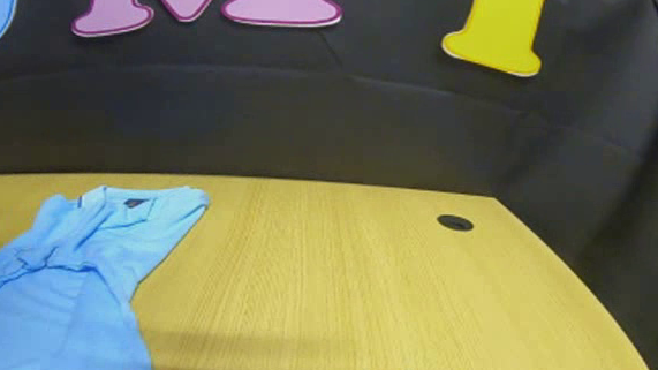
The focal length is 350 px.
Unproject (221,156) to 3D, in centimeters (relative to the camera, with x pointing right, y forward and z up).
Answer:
(-18.5, 59.7, 6.2)

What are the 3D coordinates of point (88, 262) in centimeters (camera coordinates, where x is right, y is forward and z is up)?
(-25.7, 30.0, -8.2)

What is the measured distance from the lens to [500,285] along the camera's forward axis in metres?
0.37

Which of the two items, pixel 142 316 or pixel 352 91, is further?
pixel 352 91

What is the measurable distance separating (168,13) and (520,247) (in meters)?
0.66

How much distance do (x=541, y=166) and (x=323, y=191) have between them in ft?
1.47

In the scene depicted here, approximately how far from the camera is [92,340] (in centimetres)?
20.5

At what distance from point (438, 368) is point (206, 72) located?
1.715 feet

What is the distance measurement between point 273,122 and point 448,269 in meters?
0.37

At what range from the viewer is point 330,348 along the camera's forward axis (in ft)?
0.82

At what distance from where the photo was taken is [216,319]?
0.27m

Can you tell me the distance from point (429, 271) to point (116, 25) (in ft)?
1.94

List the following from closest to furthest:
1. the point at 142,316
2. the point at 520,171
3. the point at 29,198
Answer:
the point at 142,316 < the point at 29,198 < the point at 520,171

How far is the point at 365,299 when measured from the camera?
12.69 inches

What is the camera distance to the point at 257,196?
54.4 cm

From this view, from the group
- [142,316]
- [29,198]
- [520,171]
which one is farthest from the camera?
[520,171]

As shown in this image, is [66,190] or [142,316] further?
[66,190]

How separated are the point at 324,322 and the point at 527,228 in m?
0.47

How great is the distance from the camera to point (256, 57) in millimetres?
481

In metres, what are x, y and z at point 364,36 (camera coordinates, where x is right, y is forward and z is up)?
(0.062, 0.466, 0.255)

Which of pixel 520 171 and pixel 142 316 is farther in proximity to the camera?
pixel 520 171

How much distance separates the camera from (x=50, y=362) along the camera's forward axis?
16.7 centimetres

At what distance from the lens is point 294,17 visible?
442 mm
